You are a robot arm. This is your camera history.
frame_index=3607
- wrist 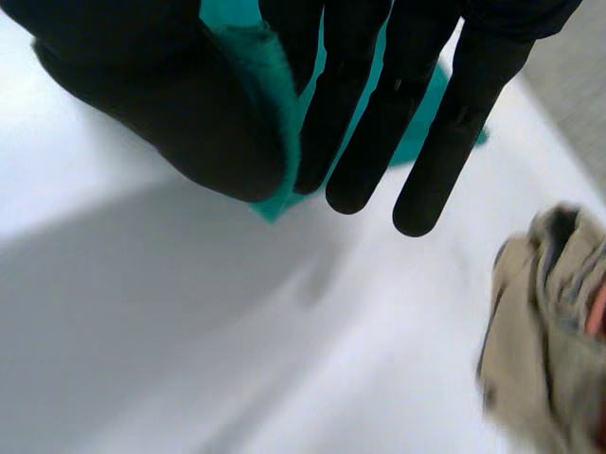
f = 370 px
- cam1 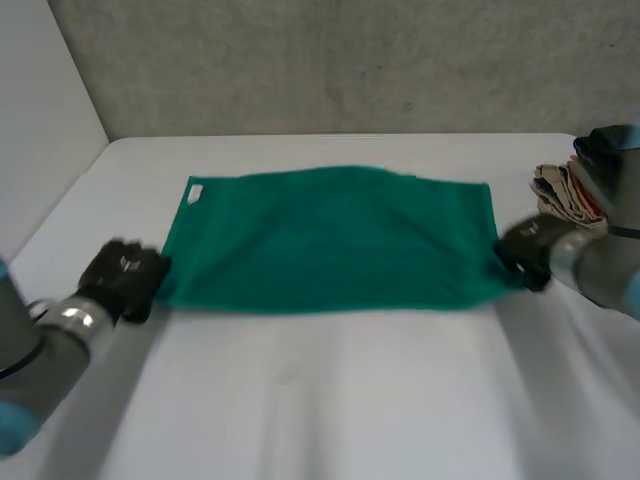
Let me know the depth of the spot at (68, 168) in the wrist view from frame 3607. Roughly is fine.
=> It's about 15 centimeters away.
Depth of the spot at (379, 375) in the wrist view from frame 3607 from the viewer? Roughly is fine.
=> Somewhere near 20 centimeters.
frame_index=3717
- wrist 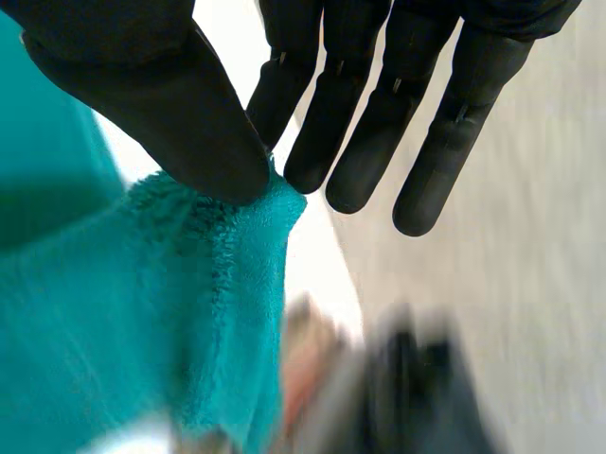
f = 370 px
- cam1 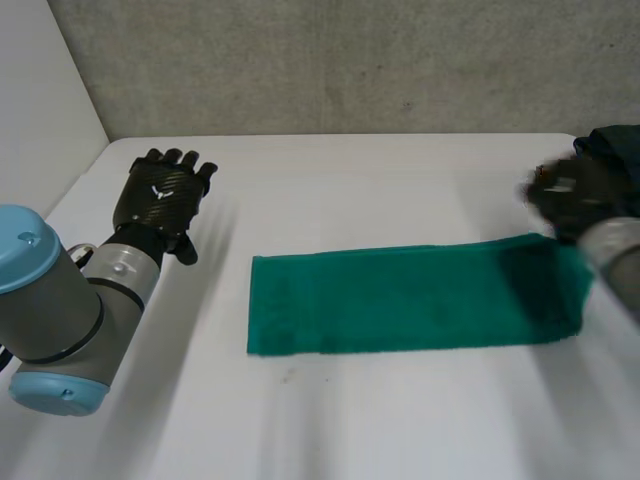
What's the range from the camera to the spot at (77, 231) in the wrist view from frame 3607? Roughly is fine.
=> Roughly 15 centimeters from the viewpoint.
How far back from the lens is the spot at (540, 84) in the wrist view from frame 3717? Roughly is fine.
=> Its depth is about 51 centimeters.
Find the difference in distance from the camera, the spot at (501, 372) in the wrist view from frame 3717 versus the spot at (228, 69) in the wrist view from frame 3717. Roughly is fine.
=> Estimated 11 centimeters.
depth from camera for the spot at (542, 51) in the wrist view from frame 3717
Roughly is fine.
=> Roughly 50 centimeters from the viewpoint.
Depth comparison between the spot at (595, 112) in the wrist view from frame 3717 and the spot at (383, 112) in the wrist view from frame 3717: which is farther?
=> It would be the spot at (595, 112) in the wrist view from frame 3717.
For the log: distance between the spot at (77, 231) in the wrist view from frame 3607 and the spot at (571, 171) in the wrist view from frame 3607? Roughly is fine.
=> About 58 centimeters.
